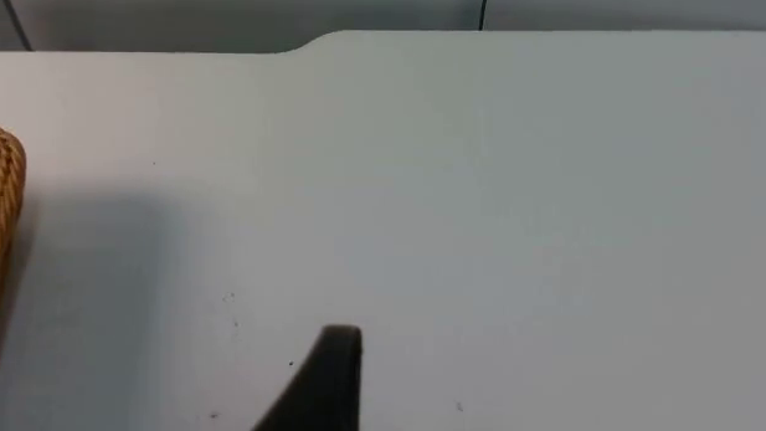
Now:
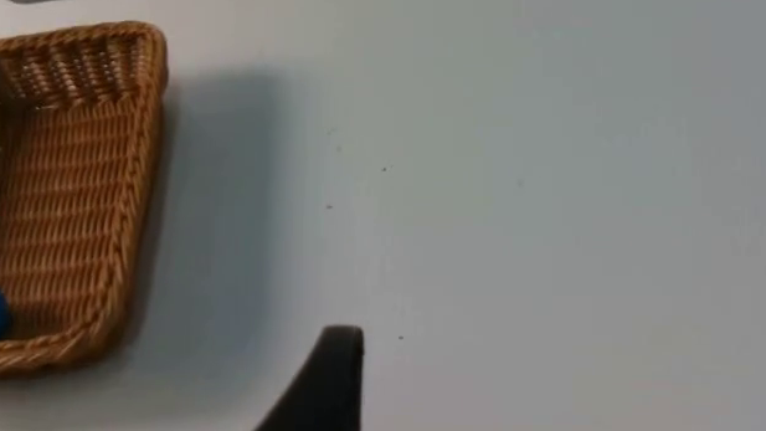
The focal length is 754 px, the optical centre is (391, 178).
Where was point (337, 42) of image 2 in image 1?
[254, 166]
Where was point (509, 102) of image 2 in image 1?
[455, 282]
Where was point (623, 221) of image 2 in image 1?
out of view
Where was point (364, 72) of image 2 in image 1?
[284, 213]
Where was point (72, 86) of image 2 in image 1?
out of view
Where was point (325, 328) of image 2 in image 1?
on the gripper
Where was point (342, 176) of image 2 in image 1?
[239, 365]
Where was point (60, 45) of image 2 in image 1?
out of view
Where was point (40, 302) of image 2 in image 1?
out of view
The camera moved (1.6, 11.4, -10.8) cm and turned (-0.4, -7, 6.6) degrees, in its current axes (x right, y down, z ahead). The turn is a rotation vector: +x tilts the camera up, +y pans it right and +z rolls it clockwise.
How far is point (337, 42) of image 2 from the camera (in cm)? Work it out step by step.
In image 1: (254, 166)
Lens distortion: small
Without the rotation = (254, 166) rotated by (0.4, 7, -6.6) degrees = (347, 171)
Parallax in y = 171 - 42 = 129 px
Pixels from centre = 171 - 178 = -7 px
Depth = (focal length * move down - pixels from centre * move ahead) / parallax = (754 * 11.4 - (-7) * (-10.8)) / 129 = (8595.6 - 75.6) / 129 = 8520 / 129 = 66.0 cm
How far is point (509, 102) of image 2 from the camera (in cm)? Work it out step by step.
In image 1: (455, 282)
Lens distortion: small
Without the rotation = (455, 282) rotated by (0.4, 7, -6.6) degrees = (560, 265)
Parallax in y = 265 - 102 = 163 px
Pixels from centre = 265 - 178 = 87 px
Depth = (focal length * move down - pixels from centre * move ahead) / parallax = (754 * 11.4 - 87 * (-10.8)) / 163 = (8595.6 - (-939.6)) / 163 = 9535.2 / 163 = 58.5 cm
